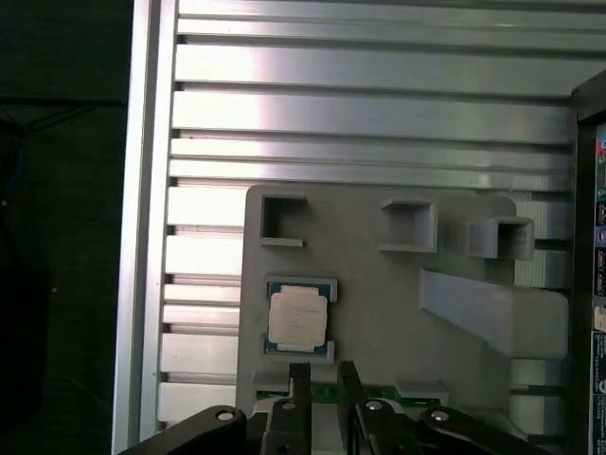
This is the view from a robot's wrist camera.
Q1. What distance separates point (x=226, y=369) from the camera? Tell me briefly.
A1. That's 30.5 centimeters.

Q2. What distance separates the cpu located at (x=298, y=318) from the camera? Tell me briefly.
A2. That's 28.4 centimeters.

Q3. What distance separates point (x=464, y=215) from the camera? Tell me briefly.
A3. That's 30.2 centimeters.

Q4. What distance separates point (x=590, y=320) from the camera? Tell me briefly.
A4. That's 28.6 centimeters.

